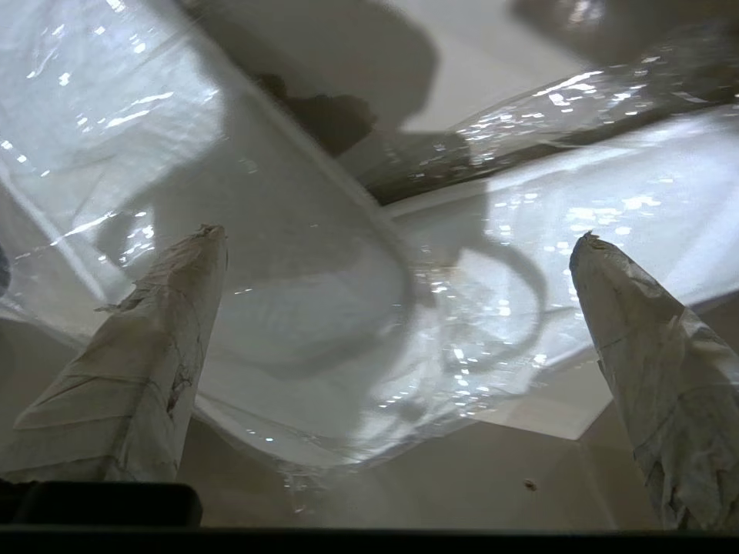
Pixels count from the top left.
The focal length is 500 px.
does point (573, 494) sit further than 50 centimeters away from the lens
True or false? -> false
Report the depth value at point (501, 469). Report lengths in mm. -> 306 millimeters
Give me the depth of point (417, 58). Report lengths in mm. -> 180 millimeters
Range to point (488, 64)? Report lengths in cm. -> 18.1 centimeters
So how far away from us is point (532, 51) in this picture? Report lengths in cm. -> 17.8 centimeters
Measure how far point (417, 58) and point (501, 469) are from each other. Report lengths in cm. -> 24.4 centimeters
